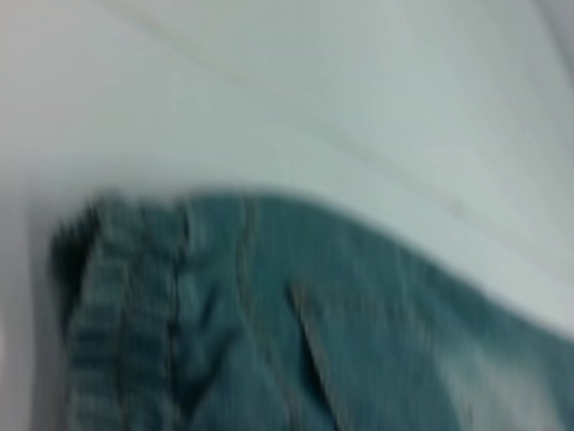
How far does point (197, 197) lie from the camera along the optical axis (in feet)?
1.073

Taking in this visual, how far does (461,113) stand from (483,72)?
0.430ft

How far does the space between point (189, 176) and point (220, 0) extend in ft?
0.474

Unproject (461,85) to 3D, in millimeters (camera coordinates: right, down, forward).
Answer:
(158, -119, 734)

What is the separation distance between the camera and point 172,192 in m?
0.354

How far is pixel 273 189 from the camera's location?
1.372 feet

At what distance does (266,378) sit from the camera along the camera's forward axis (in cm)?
31.7

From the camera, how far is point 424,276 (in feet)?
1.596

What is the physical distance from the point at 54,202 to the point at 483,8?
74.6 cm

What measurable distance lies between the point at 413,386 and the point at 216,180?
14.8cm

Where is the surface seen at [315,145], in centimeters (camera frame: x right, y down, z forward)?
(1.7, -4.2, 47.5)

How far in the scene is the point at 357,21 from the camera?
2.014 ft

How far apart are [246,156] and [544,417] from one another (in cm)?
26.6

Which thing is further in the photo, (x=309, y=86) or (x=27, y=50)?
(x=309, y=86)

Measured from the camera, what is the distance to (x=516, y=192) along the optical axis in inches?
27.84

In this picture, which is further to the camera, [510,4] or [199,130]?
[510,4]

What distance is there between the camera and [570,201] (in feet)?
2.696

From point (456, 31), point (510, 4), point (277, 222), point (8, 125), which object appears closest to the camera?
point (8, 125)

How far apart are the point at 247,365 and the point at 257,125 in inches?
6.45

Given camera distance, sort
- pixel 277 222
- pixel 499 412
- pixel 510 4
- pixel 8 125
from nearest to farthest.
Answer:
pixel 8 125 < pixel 277 222 < pixel 499 412 < pixel 510 4

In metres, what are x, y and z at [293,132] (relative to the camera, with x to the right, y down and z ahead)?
(0.004, -0.048, 0.461)

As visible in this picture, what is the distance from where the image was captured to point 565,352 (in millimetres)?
594

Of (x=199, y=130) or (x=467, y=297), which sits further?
(x=467, y=297)
